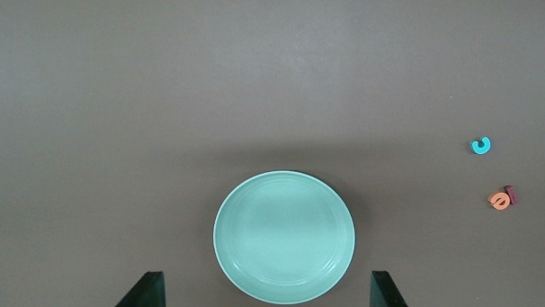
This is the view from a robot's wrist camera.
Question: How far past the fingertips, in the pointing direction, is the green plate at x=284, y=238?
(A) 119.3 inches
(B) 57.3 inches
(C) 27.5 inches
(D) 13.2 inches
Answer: (D) 13.2 inches

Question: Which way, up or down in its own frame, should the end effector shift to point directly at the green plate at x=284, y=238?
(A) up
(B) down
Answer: (B) down

